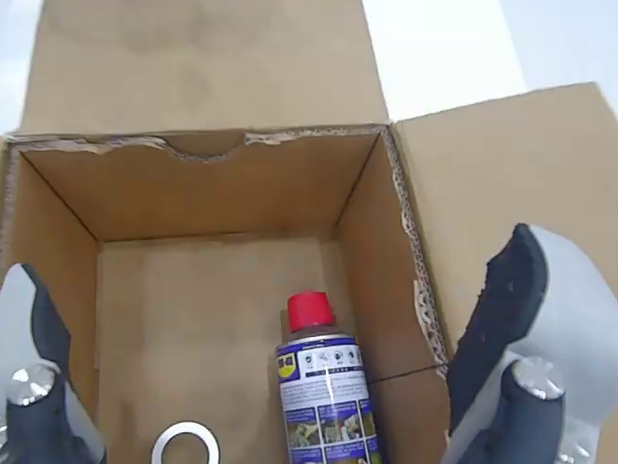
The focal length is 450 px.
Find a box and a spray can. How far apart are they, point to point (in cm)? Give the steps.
Box: at (205, 157), depth ≈ 28.9 cm
Spray can: at (334, 448), depth ≈ 27.5 cm
Gap across the image ≈ 20.1 cm
Depth gap = 28.9 − 27.5 = 1.4 cm
Distance = √(gap across the image² + depth gap²) = √(20.1² + 1.4²) = 20.1 cm
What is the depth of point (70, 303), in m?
0.311
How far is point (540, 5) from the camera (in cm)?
149.2
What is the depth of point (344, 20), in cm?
30.7
